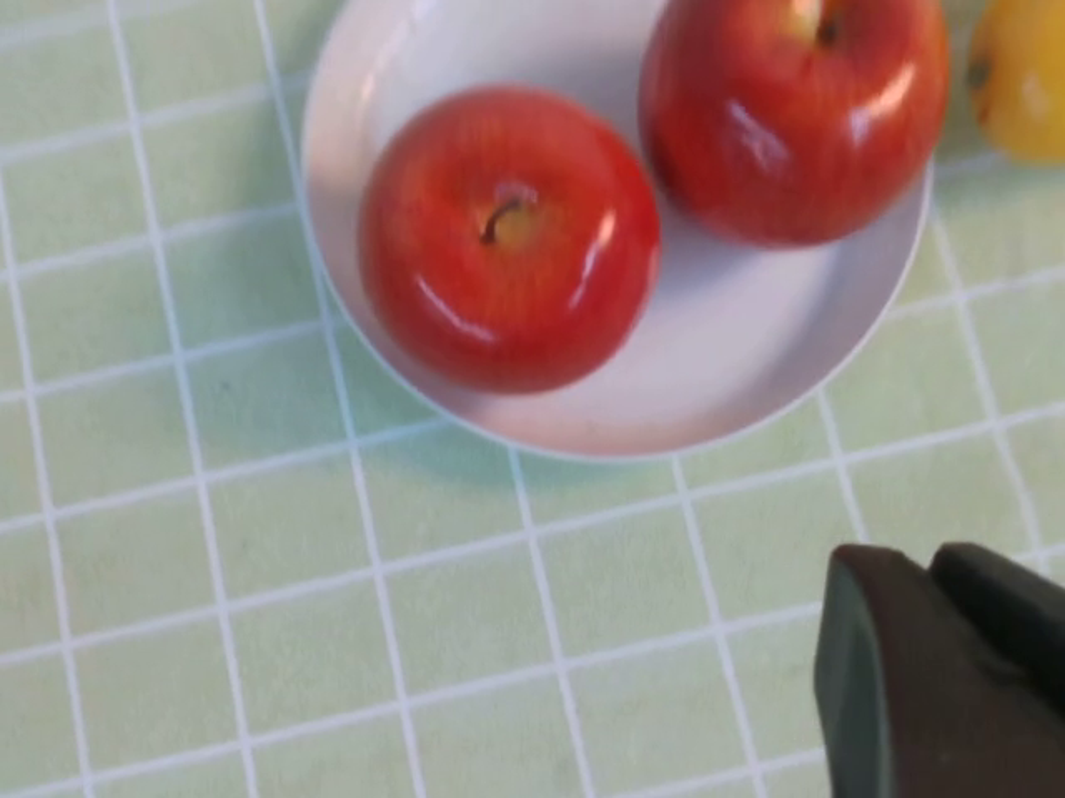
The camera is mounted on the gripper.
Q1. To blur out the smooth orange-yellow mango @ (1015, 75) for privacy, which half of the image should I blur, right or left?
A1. right

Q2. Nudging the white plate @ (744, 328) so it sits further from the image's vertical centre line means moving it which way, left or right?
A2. right

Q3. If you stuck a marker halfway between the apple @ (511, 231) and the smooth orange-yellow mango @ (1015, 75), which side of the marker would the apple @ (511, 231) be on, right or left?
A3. left

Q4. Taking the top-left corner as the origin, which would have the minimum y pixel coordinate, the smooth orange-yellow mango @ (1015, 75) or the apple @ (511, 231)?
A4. the smooth orange-yellow mango

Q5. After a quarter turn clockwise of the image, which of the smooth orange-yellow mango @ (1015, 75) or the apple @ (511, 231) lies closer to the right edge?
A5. the smooth orange-yellow mango

